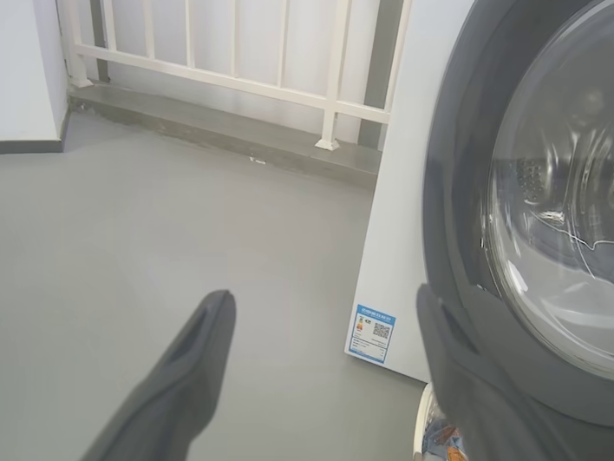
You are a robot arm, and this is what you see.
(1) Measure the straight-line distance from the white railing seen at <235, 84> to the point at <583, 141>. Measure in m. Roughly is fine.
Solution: 1.22
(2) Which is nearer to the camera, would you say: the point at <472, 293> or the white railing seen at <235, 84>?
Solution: point at <472, 293>
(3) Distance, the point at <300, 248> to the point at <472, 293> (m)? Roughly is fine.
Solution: 0.56
